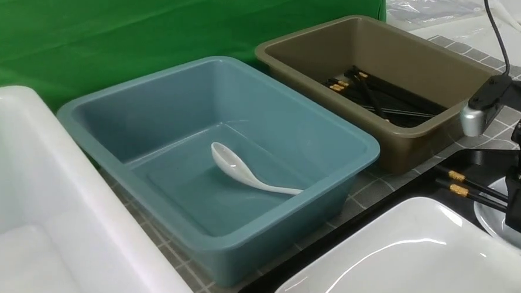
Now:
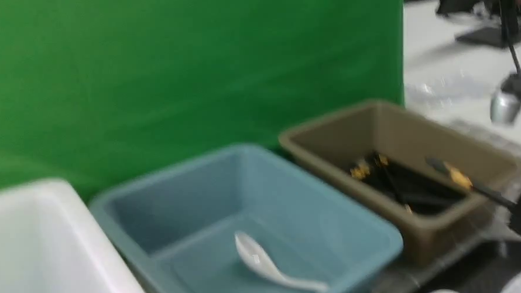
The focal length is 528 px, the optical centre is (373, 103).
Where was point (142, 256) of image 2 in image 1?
[115, 163]
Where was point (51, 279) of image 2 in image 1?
[22, 184]
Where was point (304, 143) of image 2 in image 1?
[281, 56]
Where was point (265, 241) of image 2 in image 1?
[242, 152]
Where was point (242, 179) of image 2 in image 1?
[217, 91]
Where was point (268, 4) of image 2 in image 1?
out of view
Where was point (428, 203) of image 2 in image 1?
[407, 115]
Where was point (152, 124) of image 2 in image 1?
[119, 30]
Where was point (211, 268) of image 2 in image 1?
[187, 176]
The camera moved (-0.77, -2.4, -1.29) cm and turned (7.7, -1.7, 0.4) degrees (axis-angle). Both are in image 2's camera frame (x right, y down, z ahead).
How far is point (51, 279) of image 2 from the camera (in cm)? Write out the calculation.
Match in image 1: (22, 184)
Lens distortion: small
With the camera's turn undone = (22, 184) rotated by (-7.7, 1.7, -0.4) degrees = (35, 259)
Parallax in y = 259 − 279 = -20 px
Pixels from centre = 259 − 103 = 156 px
Depth = (focal length × move down − pixels from centre × move ahead) ÷ parallax = (528 × (-2.4) − 156 × (-1.29)) ÷ (-20) = (-1267.2 − (-201.24)) ÷ (-20) = -1065.96 ÷ (-20) = 53.3 cm
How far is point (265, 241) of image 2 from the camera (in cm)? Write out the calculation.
Match in image 1: (242, 152)
Lens distortion: small
With the camera's turn undone = (242, 152) rotated by (-7.7, 1.7, -0.4) degrees = (256, 225)
Parallax in y = 225 − 241 = -16 px
Pixels from centre = 225 − 103 = 122 px
Depth = (focal length × move down − pixels from centre × move ahead) ÷ parallax = (528 × (-2.4) − 122 × (-1.29)) ÷ (-16) = (-1267.2 − (-157.38)) ÷ (-16) = -1109.82 ÷ (-16) = 69.4 cm
